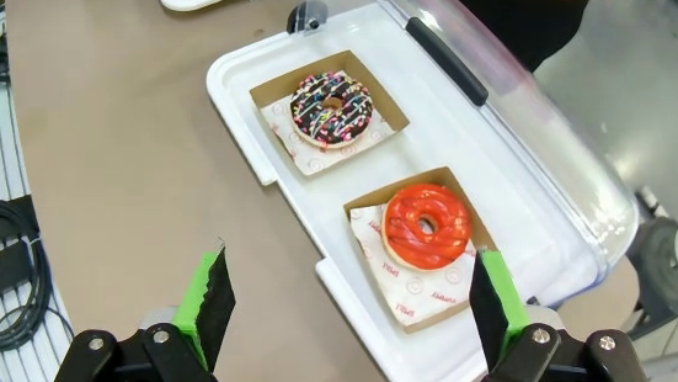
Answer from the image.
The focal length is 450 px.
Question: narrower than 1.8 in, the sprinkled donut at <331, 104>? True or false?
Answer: False.

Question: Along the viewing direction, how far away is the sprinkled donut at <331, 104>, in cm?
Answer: Approx. 50.0 cm.

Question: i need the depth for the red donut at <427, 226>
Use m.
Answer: Approx. 0.447 m.

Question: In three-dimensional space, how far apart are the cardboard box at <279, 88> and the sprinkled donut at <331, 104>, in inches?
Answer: Approx. 2.7 in.

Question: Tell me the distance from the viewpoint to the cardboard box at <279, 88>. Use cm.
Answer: Approx. 52.2 cm.

